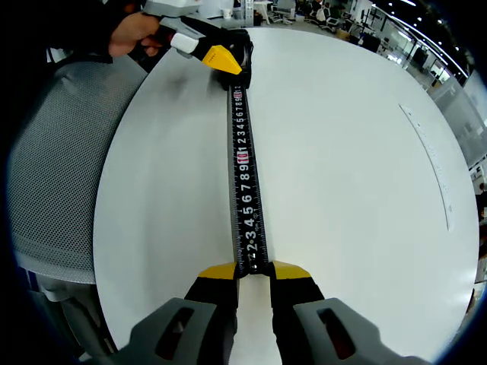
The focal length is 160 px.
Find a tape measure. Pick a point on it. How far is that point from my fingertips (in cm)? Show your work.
Where the fingertips would meet: at (254, 261), depth ≈ 12.5 cm
Tape measure: at (247, 214), depth ≈ 13.0 cm
Forward = object depth - fingertip depth = 13.0 - 12.5 = 0.5 cm
Right of the fingertips ≈ -0.5 cm
Down from the fingertips ≈ -3.9 cm
Distance = √(forward² + right² + down²) = √(0.5² + (-0.5)² + (-3.9)²) = 4.0 cm
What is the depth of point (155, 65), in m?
0.281
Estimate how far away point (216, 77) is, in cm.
22.1
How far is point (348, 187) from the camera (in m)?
0.149
